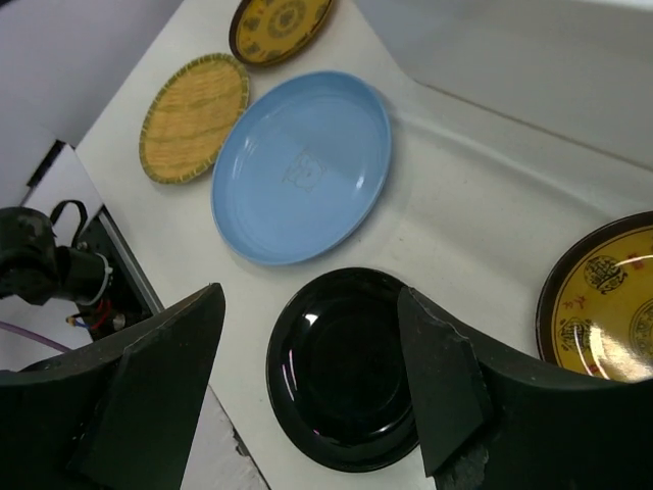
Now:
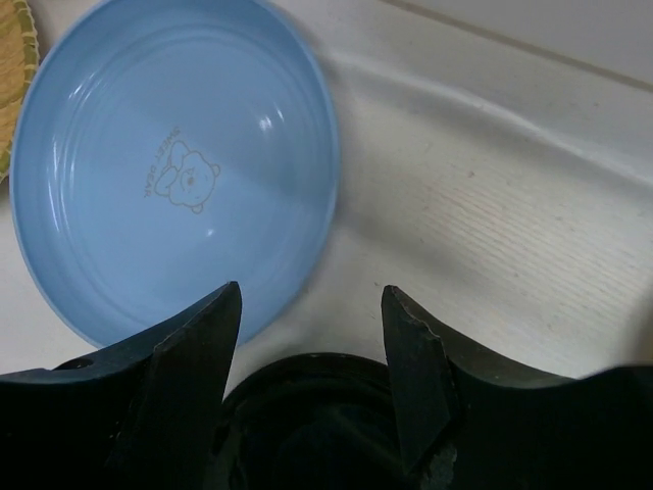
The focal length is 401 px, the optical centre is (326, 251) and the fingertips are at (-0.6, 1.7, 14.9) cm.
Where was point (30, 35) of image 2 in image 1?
[245, 95]
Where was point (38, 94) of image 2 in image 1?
[242, 122]
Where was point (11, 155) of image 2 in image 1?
[219, 152]
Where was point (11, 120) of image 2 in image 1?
[223, 136]
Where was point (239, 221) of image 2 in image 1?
[328, 198]
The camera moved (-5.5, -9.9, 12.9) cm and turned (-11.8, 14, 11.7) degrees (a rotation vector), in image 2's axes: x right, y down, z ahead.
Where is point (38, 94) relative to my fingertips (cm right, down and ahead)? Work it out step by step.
Match in image 1: (242, 122)
Lens distortion: small
With the camera's turn undone = (242, 122) rotated by (11.8, -14, -11.7) degrees = (78, 40)
Parallax in y = 40 − 94 = -54 px
Pixels from centre = 40 − 251 = -211 px
Depth = (focal length × move down − pixels from centre × move ahead) / parallax = (401 × (-9.9) − (-211) × 12.9) / (-54) = (-3969.9 − (-2721.9)) / (-54) = -1248 / (-54) = 23.1 cm
Right of the camera ≈ -16.9 cm
Down from the camera ≈ -9.2 cm
From the fingertips = (right, down, depth) − fingertips = (-16.9, -9.2, 23.1) − (-0.6, 1.7, 14.9) = (-16.3, -10.9, 8.2) cm
If I closed now, would that point be between the fingertips? no
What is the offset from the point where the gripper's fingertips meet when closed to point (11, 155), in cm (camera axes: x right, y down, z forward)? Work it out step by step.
Match in image 1: (219, 152)
Lens distortion: small
With the camera's turn undone = (219, 152) rotated by (11.8, -14, -11.7) degrees = (59, 82)
Parallax in y = 82 − 155 = -73 px
Pixels from centre = 82 − 251 = -169 px
Depth = (focal length × move down − pixels from centre × move ahead) / parallax = (401 × (-9.9) − (-169) × 12.9) / (-73) = (-3969.9 − (-2180.1)) / (-73) = -1789.8 / (-73) = 24.5 cm
Right of the camera ≈ -19.5 cm
Down from the camera ≈ -5.9 cm
From the fingertips = (right, down, depth) − fingertips = (-19.5, -5.9, 24.5) − (-0.6, 1.7, 14.9) = (-18.9, -7.6, 9.6) cm
If I closed now, would that point be between the fingertips? no
